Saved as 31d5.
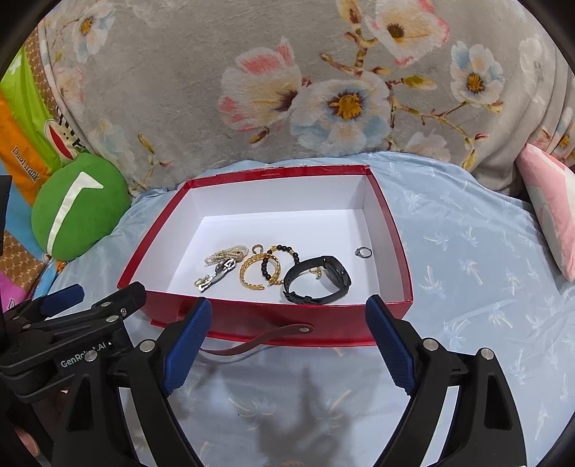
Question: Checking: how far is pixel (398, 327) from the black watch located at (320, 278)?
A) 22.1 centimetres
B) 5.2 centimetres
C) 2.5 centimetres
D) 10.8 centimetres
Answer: A

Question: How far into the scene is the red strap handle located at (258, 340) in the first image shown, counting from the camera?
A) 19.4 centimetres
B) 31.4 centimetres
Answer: A

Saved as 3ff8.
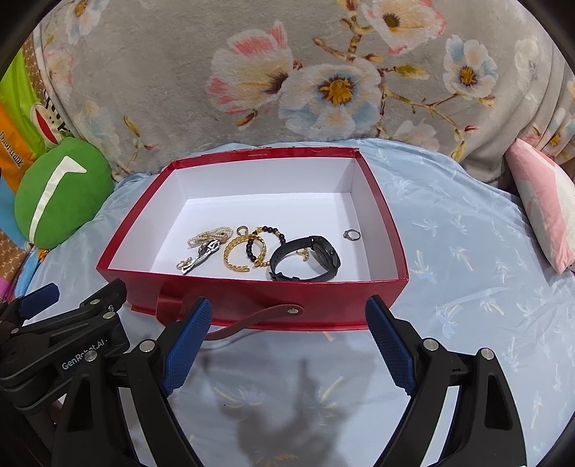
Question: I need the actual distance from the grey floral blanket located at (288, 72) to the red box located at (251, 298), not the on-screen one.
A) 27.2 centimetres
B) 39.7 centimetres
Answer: B

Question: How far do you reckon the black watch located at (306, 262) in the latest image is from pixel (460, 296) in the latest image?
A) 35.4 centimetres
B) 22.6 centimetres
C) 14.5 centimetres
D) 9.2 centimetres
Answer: B

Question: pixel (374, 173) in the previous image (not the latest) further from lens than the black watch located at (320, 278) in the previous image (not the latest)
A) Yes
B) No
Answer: A

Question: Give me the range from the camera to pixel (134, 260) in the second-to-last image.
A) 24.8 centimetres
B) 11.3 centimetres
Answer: A

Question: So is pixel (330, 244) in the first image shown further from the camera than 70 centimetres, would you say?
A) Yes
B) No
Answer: B

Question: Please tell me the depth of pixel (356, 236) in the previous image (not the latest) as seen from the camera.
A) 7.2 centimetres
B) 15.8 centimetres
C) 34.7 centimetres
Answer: C

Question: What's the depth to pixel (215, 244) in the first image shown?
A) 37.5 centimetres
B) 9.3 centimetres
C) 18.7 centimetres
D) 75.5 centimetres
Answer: A

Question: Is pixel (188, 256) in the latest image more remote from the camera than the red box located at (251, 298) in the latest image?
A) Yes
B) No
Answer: A

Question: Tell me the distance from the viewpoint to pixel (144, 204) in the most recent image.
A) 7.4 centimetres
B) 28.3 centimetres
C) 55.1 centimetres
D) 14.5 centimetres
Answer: B

